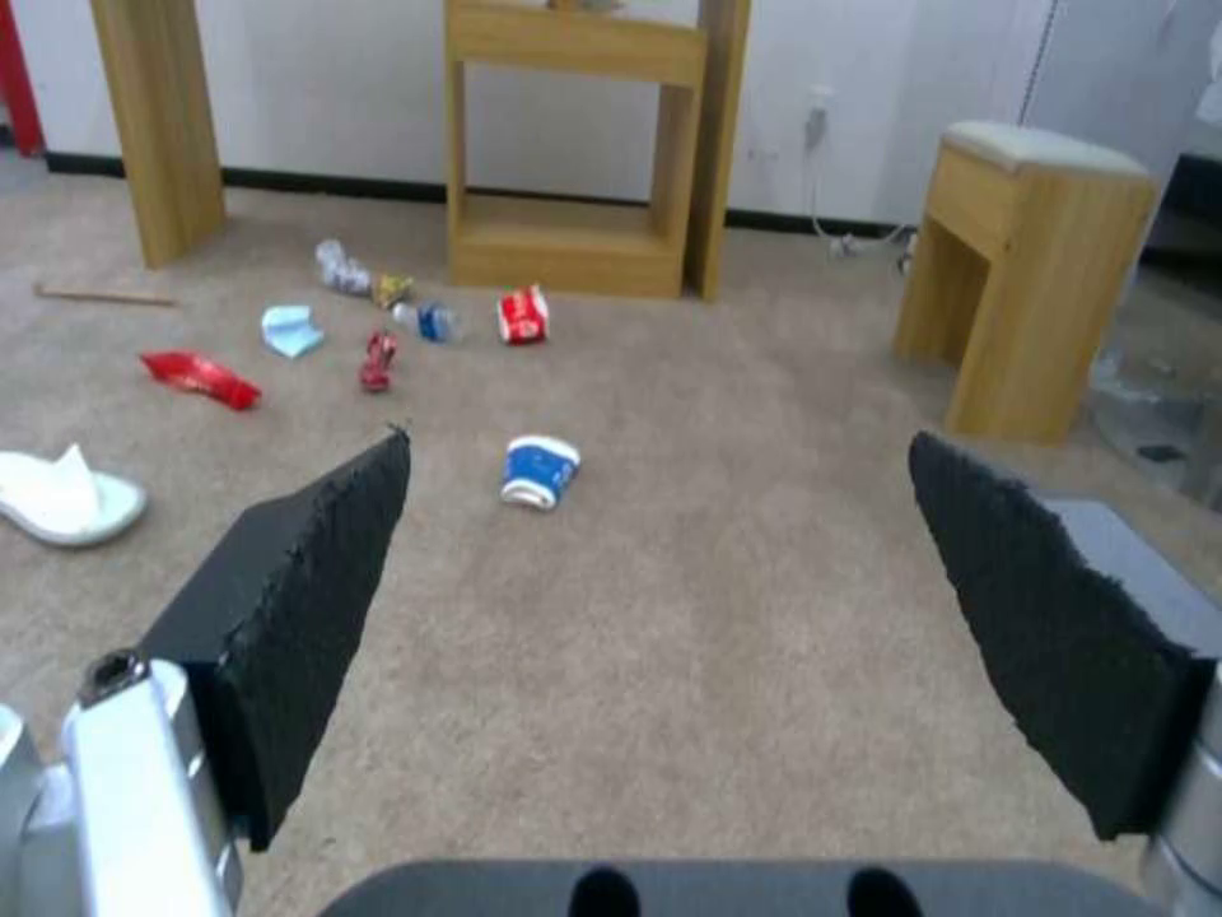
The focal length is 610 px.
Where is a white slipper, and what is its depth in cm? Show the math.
Position in the image: (70, 504)
Edge pixels: (73, 445), (73, 545)
Size in pixels = 545 - 445 = 100 px
Real size ≈ 12.1 cm
Depth = focal length · real size / size in pixels = 610 · 12.1 / 100 = 73.8 cm
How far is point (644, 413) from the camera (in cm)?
114.1
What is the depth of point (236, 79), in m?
1.820
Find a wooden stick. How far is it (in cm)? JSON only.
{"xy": [45, 291], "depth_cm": 123.9}
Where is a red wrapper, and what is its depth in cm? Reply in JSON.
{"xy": [185, 371], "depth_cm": 102.7}
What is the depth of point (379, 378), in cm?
108.7
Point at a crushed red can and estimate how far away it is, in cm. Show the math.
Position in the image: (523, 322)
Edge pixels: (497, 319), (548, 311)
Size in pixels = √((548 - 497)² + (319 - 311)²) = 52 px
Real size ≈ 10.9 cm
Depth = focal length · real size / size in pixels = 610 · 10.9 / 52 = 127.9 cm
